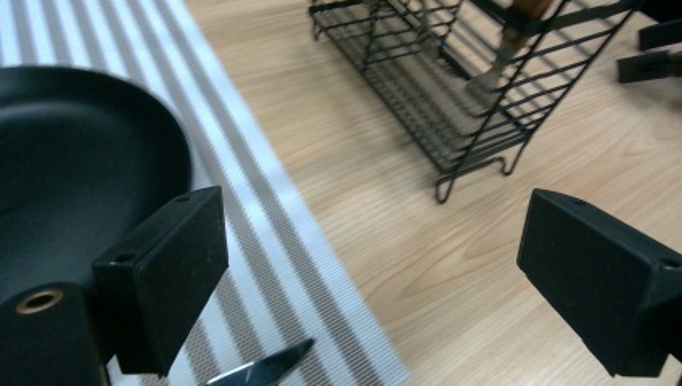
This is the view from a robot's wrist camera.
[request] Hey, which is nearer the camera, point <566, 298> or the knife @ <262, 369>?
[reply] point <566, 298>
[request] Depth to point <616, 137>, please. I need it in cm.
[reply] about 29.9 cm
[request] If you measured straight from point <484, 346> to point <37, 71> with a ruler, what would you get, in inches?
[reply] about 13.0 in
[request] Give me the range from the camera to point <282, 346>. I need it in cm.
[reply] about 18.3 cm
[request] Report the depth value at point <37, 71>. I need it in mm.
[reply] about 232 mm
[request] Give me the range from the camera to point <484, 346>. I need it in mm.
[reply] about 194 mm
